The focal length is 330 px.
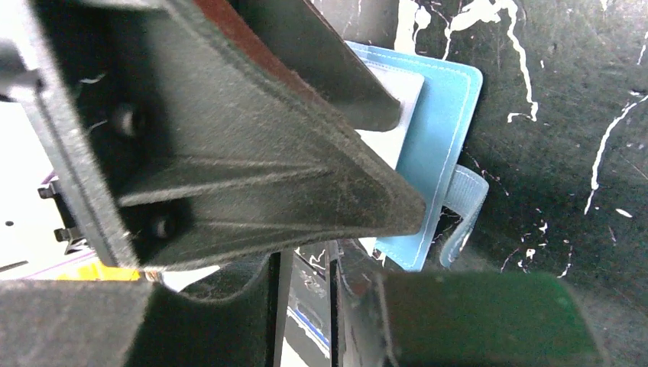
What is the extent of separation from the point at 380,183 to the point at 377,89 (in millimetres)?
75

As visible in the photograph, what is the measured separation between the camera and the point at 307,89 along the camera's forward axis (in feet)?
0.251

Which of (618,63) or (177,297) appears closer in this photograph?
(177,297)

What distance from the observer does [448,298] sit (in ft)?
0.105

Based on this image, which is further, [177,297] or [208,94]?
[208,94]

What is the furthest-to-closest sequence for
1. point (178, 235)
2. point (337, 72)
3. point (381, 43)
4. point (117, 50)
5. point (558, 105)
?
point (381, 43) → point (337, 72) → point (558, 105) → point (178, 235) → point (117, 50)

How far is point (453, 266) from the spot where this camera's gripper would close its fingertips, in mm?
80

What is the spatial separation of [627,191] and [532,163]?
30 millimetres

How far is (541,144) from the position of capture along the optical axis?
12.5cm

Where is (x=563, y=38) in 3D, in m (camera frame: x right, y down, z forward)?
(0.081, -0.050, 0.112)

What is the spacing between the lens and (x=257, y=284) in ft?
0.273

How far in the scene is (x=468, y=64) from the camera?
0.137 m

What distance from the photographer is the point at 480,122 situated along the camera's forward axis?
14.0cm

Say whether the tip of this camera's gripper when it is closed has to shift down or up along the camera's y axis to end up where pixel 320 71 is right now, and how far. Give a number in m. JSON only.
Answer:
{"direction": "up", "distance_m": 0.067}

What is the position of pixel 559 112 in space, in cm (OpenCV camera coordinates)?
(8.5, -2.7, 11.8)

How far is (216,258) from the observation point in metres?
0.088

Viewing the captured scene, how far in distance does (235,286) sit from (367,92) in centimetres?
10.6

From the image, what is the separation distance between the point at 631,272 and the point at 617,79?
0.067m

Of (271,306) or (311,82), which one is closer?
(271,306)

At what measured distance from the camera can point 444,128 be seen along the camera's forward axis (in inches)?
5.74

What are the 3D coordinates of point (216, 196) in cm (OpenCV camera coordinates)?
(-2.9, 0.2, 9.0)

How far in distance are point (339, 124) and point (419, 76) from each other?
0.086 meters

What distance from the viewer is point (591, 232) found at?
0.397 feet

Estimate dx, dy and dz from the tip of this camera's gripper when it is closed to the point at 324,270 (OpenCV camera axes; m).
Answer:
(0.008, 0.047, 0.110)

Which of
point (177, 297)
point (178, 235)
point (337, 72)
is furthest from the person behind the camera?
point (337, 72)

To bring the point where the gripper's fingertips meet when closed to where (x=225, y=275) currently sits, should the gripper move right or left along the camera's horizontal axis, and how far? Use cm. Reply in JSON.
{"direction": "left", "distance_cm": 1.7}

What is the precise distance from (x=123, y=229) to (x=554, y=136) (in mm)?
142
